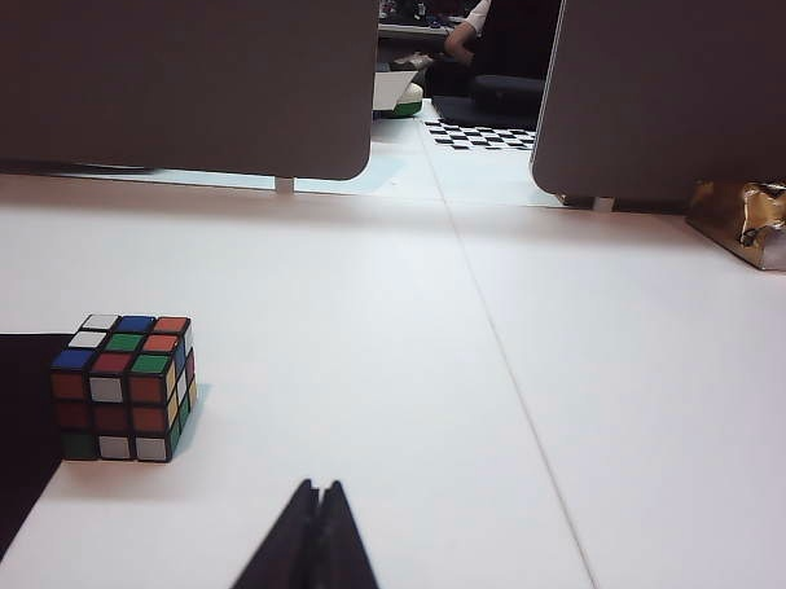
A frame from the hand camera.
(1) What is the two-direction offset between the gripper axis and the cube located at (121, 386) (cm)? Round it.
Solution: 12 cm to the left and 12 cm down
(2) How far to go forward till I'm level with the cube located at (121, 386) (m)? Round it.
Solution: Approximately 0.16 m
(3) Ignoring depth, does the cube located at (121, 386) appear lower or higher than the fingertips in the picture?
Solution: Higher
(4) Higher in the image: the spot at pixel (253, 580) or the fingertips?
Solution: The fingertips
